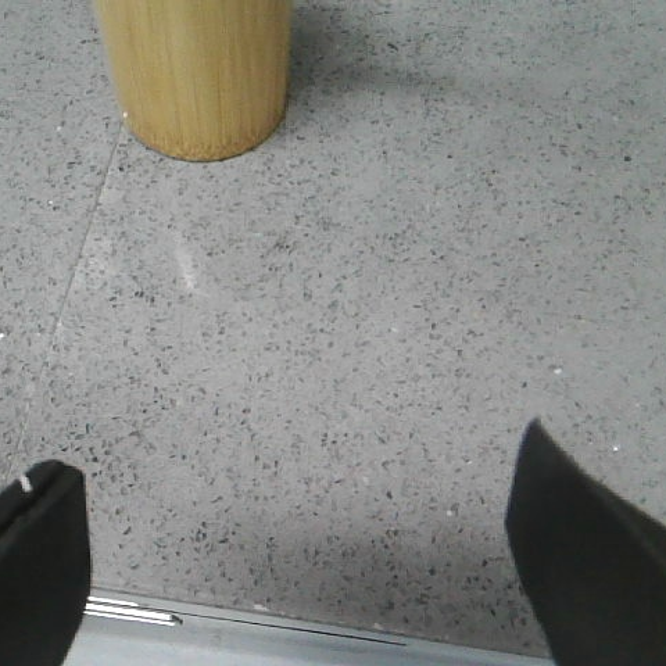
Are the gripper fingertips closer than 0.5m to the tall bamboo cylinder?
Yes

